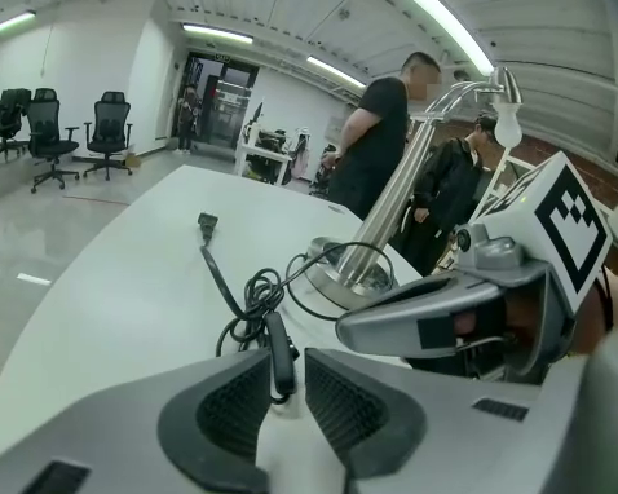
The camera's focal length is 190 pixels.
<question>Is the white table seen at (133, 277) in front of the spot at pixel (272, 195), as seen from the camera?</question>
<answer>yes</answer>
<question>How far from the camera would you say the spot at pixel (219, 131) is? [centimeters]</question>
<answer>411.8</answer>
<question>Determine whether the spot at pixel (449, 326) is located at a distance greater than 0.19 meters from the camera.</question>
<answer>no</answer>
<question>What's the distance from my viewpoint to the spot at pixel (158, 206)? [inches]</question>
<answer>10.4</answer>
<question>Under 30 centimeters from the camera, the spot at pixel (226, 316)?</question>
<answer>yes</answer>
